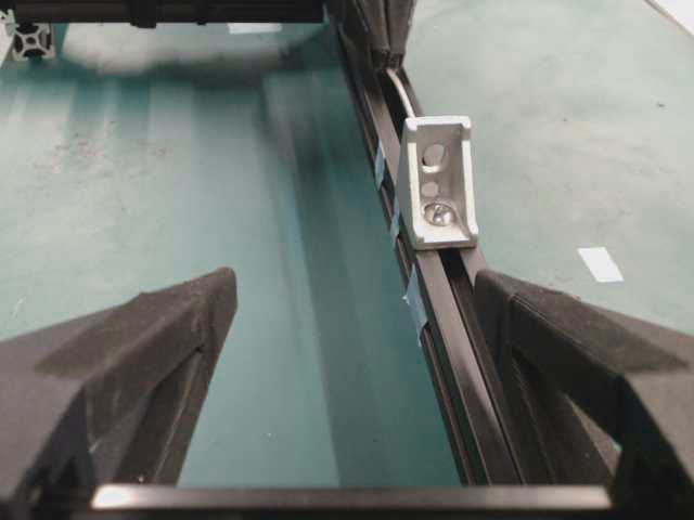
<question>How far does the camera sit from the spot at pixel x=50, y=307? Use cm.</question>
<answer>22.6 centimetres</answer>
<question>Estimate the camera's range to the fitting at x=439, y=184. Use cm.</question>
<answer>21.6 centimetres</answer>
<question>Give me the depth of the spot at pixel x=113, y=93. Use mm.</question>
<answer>325 millimetres</answer>
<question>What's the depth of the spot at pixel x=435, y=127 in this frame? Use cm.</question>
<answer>20.3 centimetres</answer>
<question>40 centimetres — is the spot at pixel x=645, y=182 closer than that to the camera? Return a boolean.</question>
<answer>True</answer>
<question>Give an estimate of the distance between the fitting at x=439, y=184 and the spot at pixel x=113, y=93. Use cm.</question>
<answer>18.3 centimetres</answer>
